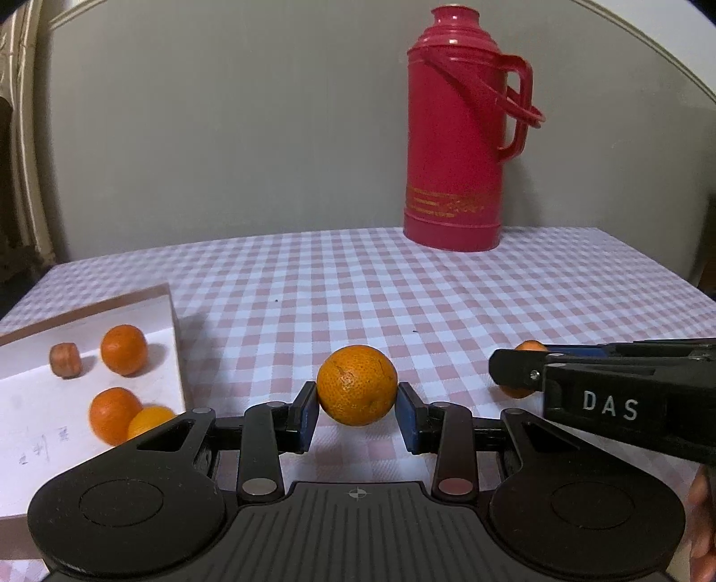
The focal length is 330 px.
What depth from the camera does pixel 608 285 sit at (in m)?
0.357

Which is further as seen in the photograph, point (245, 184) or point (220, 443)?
point (245, 184)

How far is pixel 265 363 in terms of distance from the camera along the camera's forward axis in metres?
0.244

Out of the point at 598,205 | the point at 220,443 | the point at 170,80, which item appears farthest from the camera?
the point at 598,205

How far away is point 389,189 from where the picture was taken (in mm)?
535

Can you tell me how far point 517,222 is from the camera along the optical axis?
58.4cm

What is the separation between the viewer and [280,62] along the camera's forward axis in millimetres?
412

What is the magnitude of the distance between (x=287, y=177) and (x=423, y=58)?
0.933 ft

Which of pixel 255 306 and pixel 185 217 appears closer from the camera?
pixel 255 306

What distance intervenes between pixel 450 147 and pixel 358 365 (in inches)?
13.99

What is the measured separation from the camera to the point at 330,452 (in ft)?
0.577

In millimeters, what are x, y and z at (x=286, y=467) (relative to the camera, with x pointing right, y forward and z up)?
(-39, 165, -86)

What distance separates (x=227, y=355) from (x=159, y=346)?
0.069m

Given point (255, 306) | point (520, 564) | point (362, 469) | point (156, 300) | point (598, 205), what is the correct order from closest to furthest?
point (520, 564) < point (362, 469) < point (156, 300) < point (255, 306) < point (598, 205)

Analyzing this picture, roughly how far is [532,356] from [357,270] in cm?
27.1

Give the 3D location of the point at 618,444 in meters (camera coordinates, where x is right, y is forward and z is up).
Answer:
(0.174, 0.158, -0.090)

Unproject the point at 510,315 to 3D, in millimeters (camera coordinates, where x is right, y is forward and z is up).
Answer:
(146, 298, -6)

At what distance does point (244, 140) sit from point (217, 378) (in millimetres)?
409

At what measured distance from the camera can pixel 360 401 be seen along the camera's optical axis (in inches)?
5.34

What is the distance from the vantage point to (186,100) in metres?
0.416

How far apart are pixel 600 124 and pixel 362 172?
538 mm

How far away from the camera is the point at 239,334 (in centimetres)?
27.8

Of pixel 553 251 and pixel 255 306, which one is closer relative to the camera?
pixel 255 306
